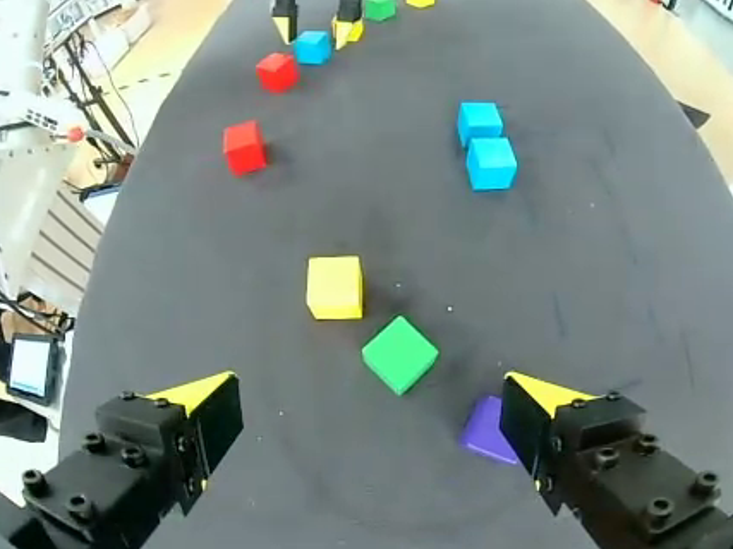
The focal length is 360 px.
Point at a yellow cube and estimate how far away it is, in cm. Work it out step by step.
Location: (335, 287)
Edge pixels: (308, 288), (363, 288)
Size in pixels = 363 − 308 = 55 px
True size ≈ 3.2 cm
Depth = focal length × true size ÷ size in pixels = 360 × 3.2 ÷ 55 = 20.9 cm
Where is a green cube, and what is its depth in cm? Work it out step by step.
Location: (402, 354)
Edge pixels: (377, 332), (421, 376)
Size in pixels = √((421 − 377)² + (376 − 332)²) = 62 px
True size ≈ 3.3 cm
Depth = focal length × true size ÷ size in pixels = 360 × 3.3 ÷ 62 = 19.2 cm
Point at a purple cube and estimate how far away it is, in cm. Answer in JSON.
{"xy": [488, 431], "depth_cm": 16.4}
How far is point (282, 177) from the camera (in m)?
0.289
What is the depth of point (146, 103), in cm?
165.0
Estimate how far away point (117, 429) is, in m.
0.057
